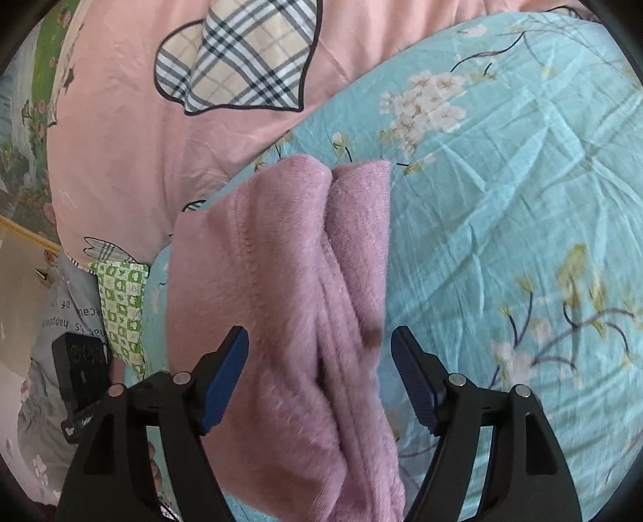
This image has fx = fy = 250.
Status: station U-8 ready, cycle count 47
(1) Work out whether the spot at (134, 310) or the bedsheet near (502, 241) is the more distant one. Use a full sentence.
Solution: For the spot at (134, 310) versus the bedsheet near (502, 241), the deeper object is the spot at (134, 310).
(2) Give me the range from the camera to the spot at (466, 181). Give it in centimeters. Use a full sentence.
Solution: The spot at (466, 181) appears at a camera distance of 10.9 centimeters.
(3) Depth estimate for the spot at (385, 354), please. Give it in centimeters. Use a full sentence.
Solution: The camera is separated from the spot at (385, 354) by 13.4 centimeters.
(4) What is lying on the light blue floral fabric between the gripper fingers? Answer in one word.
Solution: Towel
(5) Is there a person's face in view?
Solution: No, there is no face in view.
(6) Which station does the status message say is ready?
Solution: Station U-8
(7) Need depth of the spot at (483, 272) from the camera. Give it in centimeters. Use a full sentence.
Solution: Looking through the camera, the spot at (483, 272) is about 9.9 centimeters away.
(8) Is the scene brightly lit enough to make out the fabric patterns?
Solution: Yes, it's well lit.
